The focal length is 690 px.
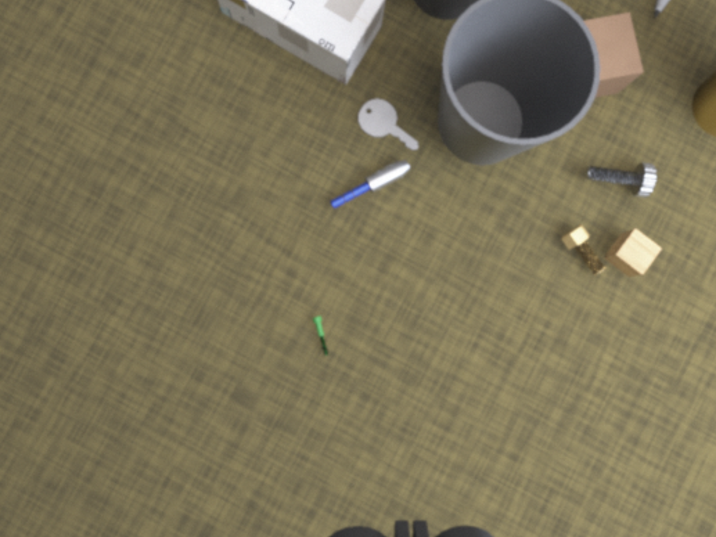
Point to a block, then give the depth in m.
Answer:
[632,252], 0.471 m

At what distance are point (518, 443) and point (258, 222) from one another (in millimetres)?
240

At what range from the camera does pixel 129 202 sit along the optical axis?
0.484m

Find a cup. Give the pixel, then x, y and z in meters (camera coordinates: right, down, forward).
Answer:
(514, 75), at (0.108, -0.133, 0.476)

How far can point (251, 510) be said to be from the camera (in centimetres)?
46.9

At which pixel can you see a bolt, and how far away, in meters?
(320, 334), 0.476 meters

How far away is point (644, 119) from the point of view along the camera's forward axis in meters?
0.502

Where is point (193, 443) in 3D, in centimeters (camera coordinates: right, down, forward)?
(-11.3, 12.0, 47.2)

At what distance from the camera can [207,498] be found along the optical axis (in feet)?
1.538

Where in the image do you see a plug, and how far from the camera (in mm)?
(374, 181), 479 mm

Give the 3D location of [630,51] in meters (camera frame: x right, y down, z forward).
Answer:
(0.183, -0.145, 0.462)

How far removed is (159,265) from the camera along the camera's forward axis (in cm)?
48.1

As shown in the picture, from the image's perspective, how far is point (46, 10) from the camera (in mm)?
493

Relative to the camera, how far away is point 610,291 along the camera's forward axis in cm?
49.1

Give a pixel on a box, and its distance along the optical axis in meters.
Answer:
[298,2], 0.453 meters

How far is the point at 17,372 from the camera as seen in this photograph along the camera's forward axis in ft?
1.547

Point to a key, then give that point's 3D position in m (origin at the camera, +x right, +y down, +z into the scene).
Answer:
[382,122], at (0.018, -0.104, 0.492)
